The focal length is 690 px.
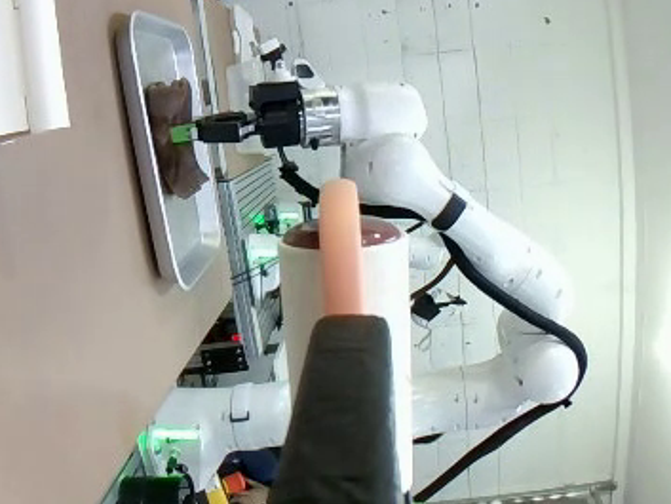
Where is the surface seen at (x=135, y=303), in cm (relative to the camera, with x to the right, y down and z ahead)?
(-22.8, 5.6, 76.4)

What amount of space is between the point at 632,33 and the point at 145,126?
332.2 centimetres

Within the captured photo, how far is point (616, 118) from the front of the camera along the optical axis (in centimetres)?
367.5

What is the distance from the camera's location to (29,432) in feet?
1.591

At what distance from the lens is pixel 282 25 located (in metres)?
3.724

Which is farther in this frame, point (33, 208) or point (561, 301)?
point (561, 301)

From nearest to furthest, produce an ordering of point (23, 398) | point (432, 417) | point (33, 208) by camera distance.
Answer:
point (23, 398) < point (33, 208) < point (432, 417)

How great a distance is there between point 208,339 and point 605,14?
9.361 ft

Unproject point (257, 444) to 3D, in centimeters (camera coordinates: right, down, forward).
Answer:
(-12.9, 32.0, 111.6)

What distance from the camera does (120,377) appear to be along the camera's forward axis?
2.253 ft

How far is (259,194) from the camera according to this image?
262.1cm

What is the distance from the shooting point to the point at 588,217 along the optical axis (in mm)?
3797

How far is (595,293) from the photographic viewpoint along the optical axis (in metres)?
3.879

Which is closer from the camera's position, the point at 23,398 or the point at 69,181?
the point at 23,398

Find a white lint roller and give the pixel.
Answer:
(345, 267)

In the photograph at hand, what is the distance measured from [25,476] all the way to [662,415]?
3.652 metres

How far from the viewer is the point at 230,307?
2.303 m

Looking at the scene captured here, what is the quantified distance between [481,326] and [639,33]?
184.9 centimetres
